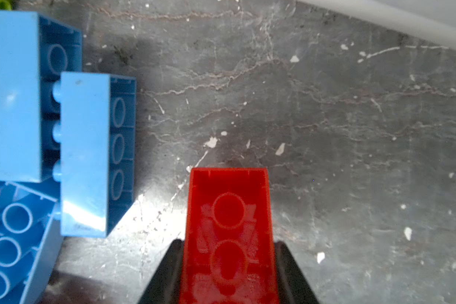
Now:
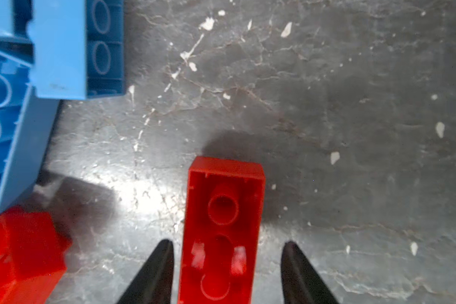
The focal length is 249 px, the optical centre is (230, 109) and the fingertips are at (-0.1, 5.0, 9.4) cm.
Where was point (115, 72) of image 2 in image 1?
[127, 188]
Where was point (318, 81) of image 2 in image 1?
[307, 193]
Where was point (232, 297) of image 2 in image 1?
out of view
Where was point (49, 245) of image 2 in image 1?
out of view
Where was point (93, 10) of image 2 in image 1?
[113, 146]
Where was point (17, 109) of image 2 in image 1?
[38, 236]
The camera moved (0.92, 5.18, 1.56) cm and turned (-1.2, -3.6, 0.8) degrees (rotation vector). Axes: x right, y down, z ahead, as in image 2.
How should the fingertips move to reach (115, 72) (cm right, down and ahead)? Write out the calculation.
In image 1: (127, 188)
Lens distortion: small
Without the rotation = (127, 188) rotated by (1.2, 3.6, -0.8) degrees = (146, 182)
Shift in y = 182 - 72 = 110 px
Pixels from centre = 182 - 109 = 73 px
Depth = (focal length * move down - pixels from centre * move ahead) / shift = (249 * 5.18 - 73 * 1.56) / 110 = (1289.82 - 113.88) / 110 = 1175.94 / 110 = 10.7 cm
Right of the camera = (x - centre x) * depth / focal length = (115 - 230) * 10.7 / 249 = -4.9 cm
Down from the camera = (y - centre y) * depth / focal length = (72 - 109) * 10.7 / 249 = -1.6 cm
Offset = (right, down, depth) - fingertips = (-4.9, -1.6, 10.7) - (-0.1, 5.0, 9.4) = (-4.8, -6.6, 1.3) cm
Would the fingertips close on that exact spot? no
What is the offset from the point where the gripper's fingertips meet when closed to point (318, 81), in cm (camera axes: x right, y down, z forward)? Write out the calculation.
In image 1: (307, 193)
Lens distortion: small
Without the rotation = (307, 193) rotated by (1.2, 3.6, -0.8) degrees = (325, 188)
Shift in y = 188 - 81 = 107 px
Pixels from centre = 188 - 109 = 79 px
Depth = (focal length * move down - pixels from centre * move ahead) / shift = (249 * 5.18 - 79 * 1.56) / 107 = (1289.82 - 123.24) / 107 = 1166.58 / 107 = 10.9 cm
Right of the camera = (x - centre x) * depth / focal length = (318 - 230) * 10.9 / 249 = 3.9 cm
Down from the camera = (y - centre y) * depth / focal length = (81 - 109) * 10.9 / 249 = -1.2 cm
Offset = (right, down, depth) - fingertips = (3.9, -1.2, 10.9) - (-0.1, 5.0, 9.4) = (4.0, -6.2, 1.5) cm
Would the fingertips close on that exact spot? no
